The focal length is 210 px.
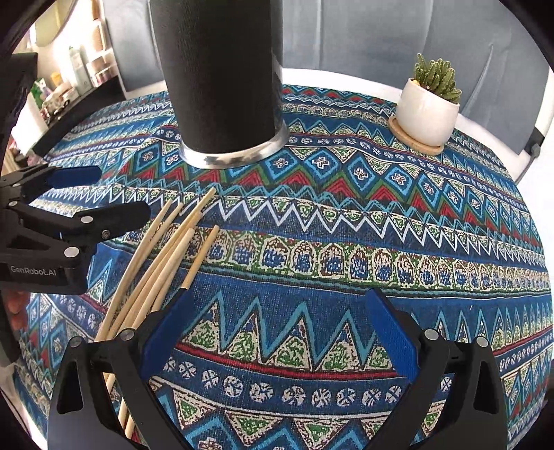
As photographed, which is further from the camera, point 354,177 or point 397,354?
point 354,177

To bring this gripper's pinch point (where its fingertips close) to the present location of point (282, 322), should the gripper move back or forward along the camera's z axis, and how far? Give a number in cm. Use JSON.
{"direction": "back", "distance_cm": 2.0}

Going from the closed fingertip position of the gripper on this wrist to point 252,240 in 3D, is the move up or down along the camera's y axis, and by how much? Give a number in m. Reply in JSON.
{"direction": "up", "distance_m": 0.030}

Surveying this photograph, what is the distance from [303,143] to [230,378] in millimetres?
202

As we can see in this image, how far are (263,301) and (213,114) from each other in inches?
5.54

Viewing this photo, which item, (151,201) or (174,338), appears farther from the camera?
(151,201)

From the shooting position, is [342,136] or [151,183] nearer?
[151,183]

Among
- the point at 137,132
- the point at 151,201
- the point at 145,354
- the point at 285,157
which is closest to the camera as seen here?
the point at 145,354

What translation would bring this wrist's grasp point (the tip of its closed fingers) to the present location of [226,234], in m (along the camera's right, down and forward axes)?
(-0.035, -0.034, 0.012)

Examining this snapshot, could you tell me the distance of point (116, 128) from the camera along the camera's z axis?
265 mm

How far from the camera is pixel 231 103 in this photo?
13.9 centimetres

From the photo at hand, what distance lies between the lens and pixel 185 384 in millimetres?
88

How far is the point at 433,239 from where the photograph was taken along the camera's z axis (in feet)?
0.442

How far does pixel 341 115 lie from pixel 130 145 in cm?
28.2

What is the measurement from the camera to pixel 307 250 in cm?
13.4

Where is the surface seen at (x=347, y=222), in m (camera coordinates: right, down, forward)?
(0.050, -0.006, 0.145)

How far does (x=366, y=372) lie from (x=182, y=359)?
103 millimetres

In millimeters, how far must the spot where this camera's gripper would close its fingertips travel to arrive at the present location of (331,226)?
55

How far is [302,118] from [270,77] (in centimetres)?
10.0

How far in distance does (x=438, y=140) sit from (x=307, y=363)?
0.263m

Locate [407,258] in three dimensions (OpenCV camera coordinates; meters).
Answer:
(0.092, 0.020, 0.128)

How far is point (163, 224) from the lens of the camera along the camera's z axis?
0.478ft

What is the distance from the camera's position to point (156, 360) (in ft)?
0.203

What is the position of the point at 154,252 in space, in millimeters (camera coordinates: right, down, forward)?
(-87, 16, 133)

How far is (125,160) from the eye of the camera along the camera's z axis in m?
0.202

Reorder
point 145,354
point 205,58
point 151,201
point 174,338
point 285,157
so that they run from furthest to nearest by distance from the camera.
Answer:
point 285,157
point 151,201
point 205,58
point 174,338
point 145,354

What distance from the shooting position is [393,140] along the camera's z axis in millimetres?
208
